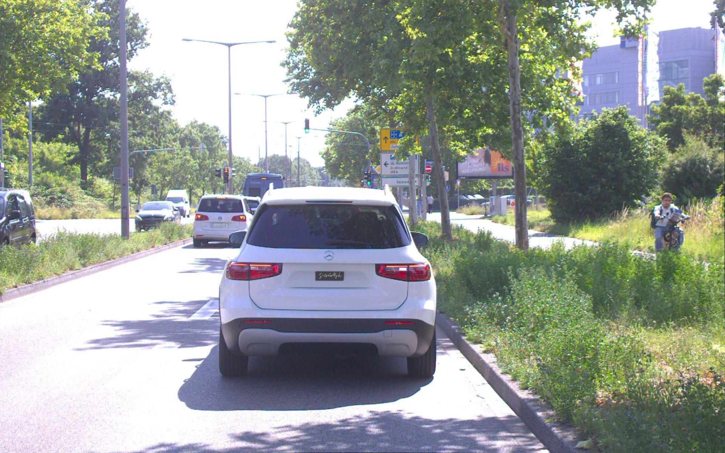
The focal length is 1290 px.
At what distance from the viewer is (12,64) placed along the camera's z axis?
51197mm

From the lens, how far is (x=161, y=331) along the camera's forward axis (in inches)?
589

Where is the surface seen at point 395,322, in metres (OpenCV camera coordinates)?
(0.28, 0.79, 10.17)

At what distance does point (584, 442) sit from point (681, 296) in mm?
6977

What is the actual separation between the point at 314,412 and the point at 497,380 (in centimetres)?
199

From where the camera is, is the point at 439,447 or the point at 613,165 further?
the point at 613,165

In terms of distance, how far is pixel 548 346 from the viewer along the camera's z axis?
38.5ft

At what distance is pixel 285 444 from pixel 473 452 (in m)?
1.20

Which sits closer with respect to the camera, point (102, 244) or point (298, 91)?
point (102, 244)

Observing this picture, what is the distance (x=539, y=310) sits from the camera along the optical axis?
11.7 metres

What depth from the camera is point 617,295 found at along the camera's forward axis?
14529 millimetres

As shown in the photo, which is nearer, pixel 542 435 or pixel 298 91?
pixel 542 435

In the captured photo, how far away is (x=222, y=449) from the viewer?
7919mm

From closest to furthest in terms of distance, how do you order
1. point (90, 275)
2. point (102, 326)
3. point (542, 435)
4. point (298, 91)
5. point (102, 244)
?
point (542, 435) < point (102, 326) < point (90, 275) < point (102, 244) < point (298, 91)

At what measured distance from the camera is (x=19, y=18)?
5201cm

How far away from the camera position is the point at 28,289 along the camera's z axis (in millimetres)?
19654

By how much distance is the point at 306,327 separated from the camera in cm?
1013

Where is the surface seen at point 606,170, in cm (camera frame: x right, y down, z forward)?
(1030, -215, 5405)

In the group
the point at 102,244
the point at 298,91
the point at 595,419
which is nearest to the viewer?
the point at 595,419

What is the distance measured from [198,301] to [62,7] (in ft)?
118

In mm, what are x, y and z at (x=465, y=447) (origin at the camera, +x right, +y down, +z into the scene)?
(660, 1402, 8107)

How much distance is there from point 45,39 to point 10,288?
1398 inches

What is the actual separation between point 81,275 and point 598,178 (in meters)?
34.9
